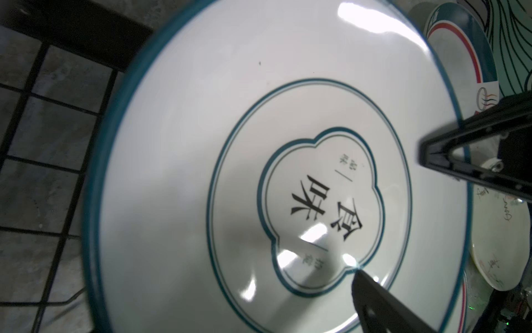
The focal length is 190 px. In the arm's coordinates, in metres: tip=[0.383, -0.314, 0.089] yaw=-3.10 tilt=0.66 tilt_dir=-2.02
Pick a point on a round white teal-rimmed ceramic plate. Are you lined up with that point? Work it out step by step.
Round white teal-rimmed ceramic plate: at (261, 186)
Spot straight below the gripper: (262, 275)
Error right in the image ≈ -0.003 m
Error up in the image ≈ 0.042 m
Image right, in the arm's axes = (cos(yaw), sin(yaw)) = (cos(-3.10), sin(-3.10)) = (-0.999, -0.042)
Image up, in the arm's axes = (-sin(yaw), cos(yaw)) = (0.042, -0.999)
Move = error right · image right + error up · image up = -0.003 · (-0.999, -0.042) + 0.042 · (0.042, -0.999) = (0.005, -0.042) m
Goal = tip + move = (0.383, -0.314) + (0.005, -0.042) = (0.388, -0.356) m
Length of the move = √(0.005² + (-0.042)²) = 0.042 m
Lined up (within 0.02 m)? 0.042 ≥ 0.02, so no
